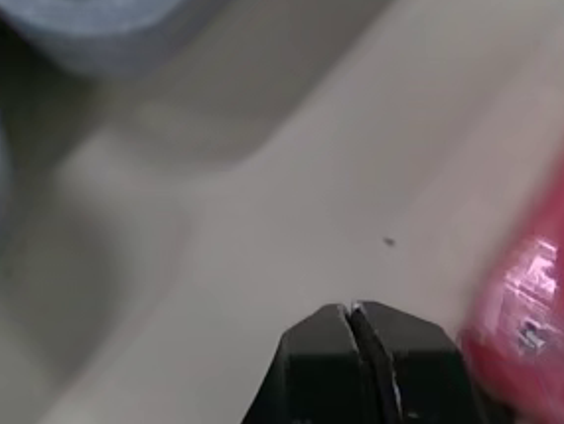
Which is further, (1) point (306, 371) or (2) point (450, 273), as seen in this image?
(2) point (450, 273)

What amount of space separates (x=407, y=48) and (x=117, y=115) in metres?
0.044

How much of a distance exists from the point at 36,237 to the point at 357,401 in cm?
5.3

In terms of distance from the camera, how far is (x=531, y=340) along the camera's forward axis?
0.329 ft

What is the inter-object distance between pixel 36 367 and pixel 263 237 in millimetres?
35

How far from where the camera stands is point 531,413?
0.318 feet

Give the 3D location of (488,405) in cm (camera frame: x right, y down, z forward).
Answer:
(1.9, 1.8, 7.1)

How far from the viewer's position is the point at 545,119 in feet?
0.372

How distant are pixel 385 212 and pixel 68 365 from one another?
48mm

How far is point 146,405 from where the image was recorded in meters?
0.100

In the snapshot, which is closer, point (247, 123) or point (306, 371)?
point (306, 371)

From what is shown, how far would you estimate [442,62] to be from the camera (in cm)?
11.6

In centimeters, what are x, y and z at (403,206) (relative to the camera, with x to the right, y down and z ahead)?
(1.7, -0.1, 10.9)

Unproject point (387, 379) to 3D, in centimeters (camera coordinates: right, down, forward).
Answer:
(1.0, 1.7, 7.5)

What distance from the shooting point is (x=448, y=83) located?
4.53 inches

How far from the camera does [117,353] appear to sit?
0.101m

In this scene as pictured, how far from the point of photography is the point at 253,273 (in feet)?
0.347

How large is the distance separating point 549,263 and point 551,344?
0.011 m

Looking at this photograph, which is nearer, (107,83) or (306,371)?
(306,371)

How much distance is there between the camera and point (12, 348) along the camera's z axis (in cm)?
9.9
